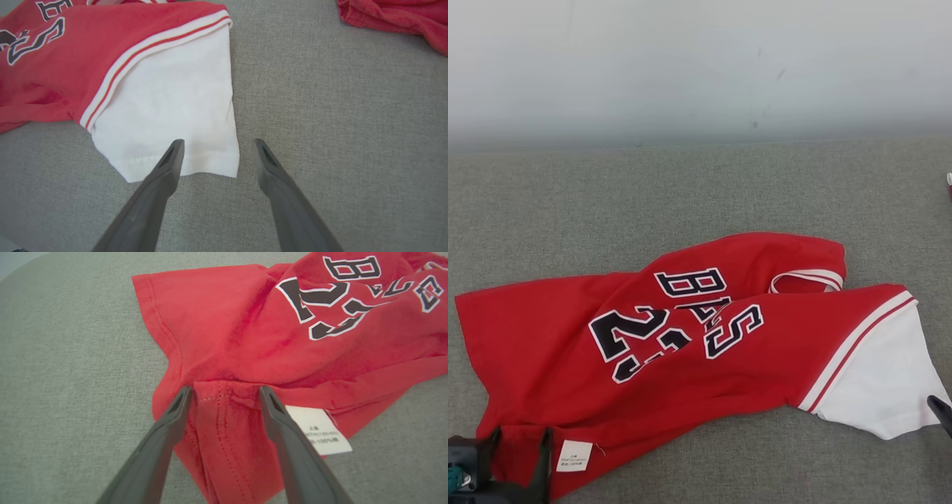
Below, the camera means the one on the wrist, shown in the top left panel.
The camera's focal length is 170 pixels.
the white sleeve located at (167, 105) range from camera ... 13.5 centimetres
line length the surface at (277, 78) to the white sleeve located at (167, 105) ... 9.3 centimetres
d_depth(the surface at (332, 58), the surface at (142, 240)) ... 8.6 centimetres
